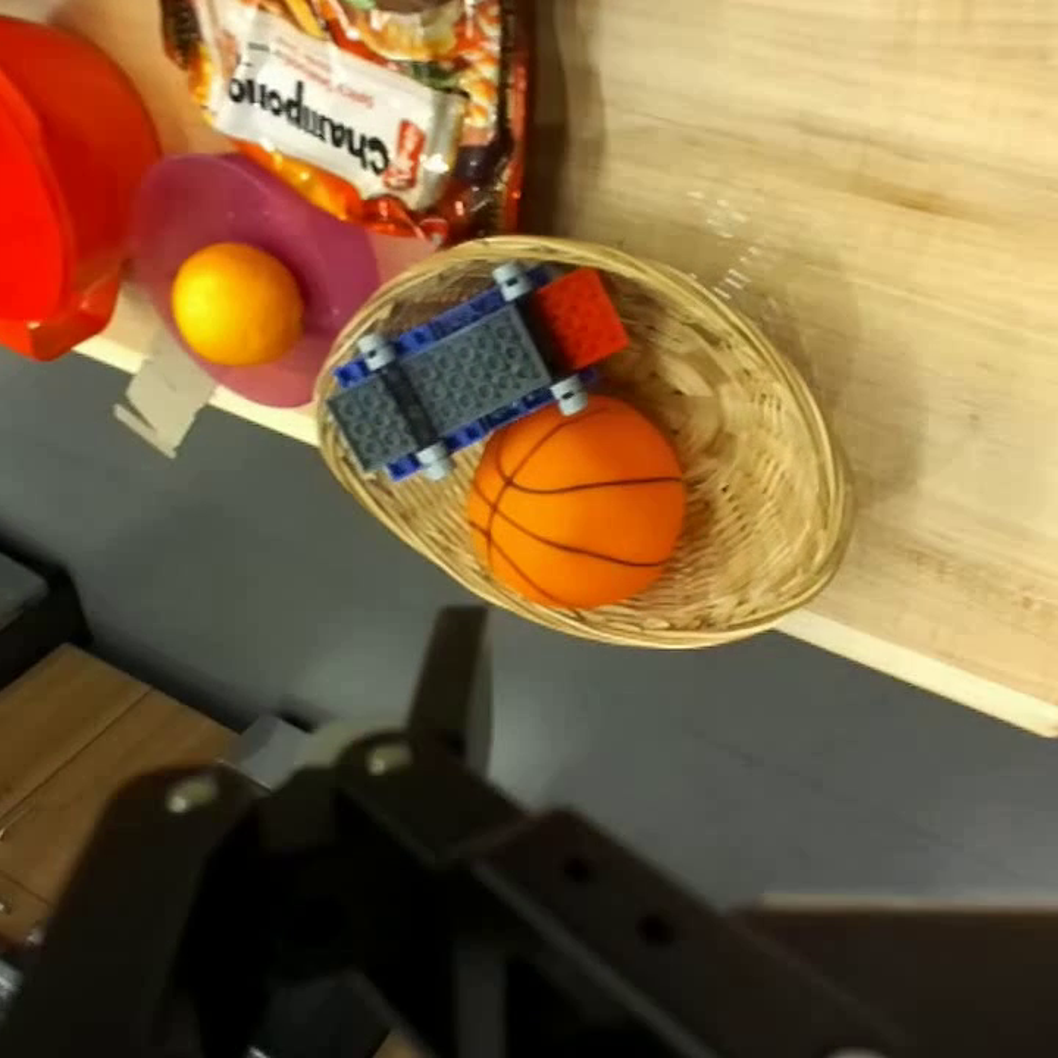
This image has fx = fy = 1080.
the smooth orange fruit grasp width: 2 inches
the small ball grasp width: 3 inches
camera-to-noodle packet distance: 16 inches
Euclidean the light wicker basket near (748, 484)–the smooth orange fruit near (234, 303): 9 inches
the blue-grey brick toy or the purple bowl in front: the blue-grey brick toy
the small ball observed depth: 16 inches
